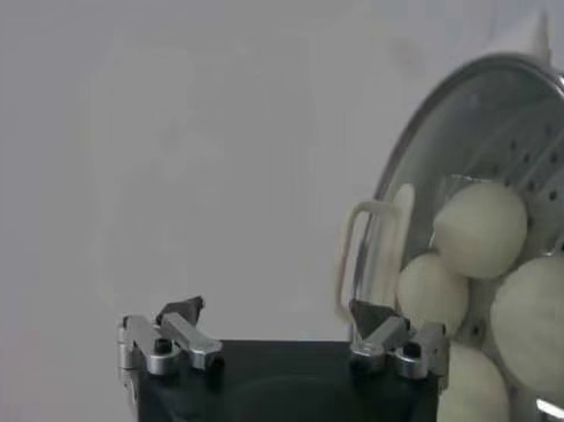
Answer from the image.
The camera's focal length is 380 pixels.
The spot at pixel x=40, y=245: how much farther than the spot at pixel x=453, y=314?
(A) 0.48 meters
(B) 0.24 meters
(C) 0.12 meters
(B) 0.24 meters
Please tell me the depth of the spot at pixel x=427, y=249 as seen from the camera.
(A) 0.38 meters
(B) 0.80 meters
(A) 0.38 meters
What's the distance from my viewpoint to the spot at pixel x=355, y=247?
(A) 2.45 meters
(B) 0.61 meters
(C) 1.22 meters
(B) 0.61 meters
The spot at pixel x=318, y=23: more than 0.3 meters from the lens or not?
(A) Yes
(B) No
(A) Yes
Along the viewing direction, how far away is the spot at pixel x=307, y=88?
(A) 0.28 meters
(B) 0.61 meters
(B) 0.61 meters
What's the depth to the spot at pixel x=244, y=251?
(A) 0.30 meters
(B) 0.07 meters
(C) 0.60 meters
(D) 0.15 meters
(C) 0.60 meters
